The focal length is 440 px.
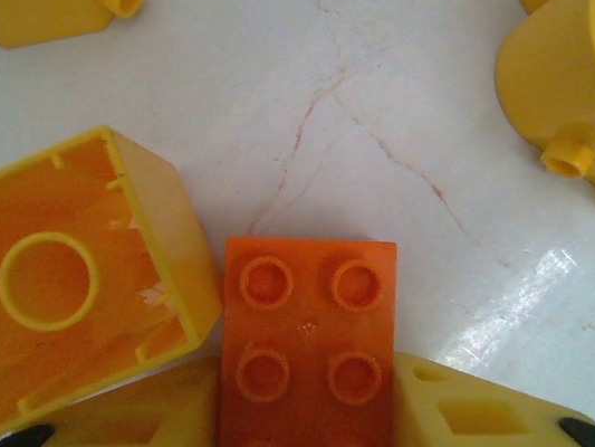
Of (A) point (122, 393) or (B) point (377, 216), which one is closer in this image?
(A) point (122, 393)

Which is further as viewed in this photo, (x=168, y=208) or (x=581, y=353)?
(x=581, y=353)

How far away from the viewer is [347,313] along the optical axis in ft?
0.260

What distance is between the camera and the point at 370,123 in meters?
0.101

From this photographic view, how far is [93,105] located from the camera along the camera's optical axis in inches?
3.84

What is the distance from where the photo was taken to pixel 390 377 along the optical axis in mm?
82

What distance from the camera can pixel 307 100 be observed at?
0.100 meters

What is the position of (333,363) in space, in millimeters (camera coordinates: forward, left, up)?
(77, -6, -24)

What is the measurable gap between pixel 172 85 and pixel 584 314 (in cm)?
11.0

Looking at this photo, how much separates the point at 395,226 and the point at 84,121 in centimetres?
7.4

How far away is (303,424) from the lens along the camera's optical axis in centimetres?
7.8

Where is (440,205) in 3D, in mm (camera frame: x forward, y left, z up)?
(102, -33, 4)

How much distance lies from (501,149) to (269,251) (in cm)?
6.2

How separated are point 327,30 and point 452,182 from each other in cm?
4.6

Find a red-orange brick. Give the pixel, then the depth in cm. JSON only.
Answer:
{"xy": [307, 327], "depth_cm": 7.9}

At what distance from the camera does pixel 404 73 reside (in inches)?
3.99

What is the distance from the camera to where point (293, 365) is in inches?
3.10

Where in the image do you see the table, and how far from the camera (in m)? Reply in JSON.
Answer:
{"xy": [385, 81], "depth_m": 0.101}

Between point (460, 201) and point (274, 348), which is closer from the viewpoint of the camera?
point (274, 348)
